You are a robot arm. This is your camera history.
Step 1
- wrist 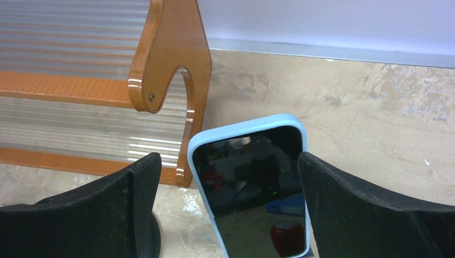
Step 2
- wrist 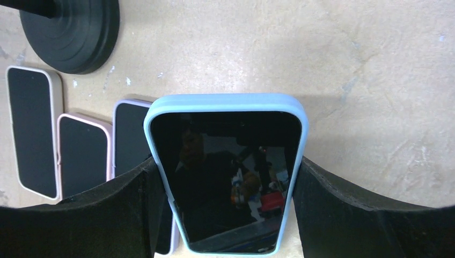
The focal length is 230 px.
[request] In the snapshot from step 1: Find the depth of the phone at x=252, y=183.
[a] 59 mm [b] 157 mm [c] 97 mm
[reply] [b]
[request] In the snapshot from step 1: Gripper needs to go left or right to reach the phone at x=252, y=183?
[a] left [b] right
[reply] [b]
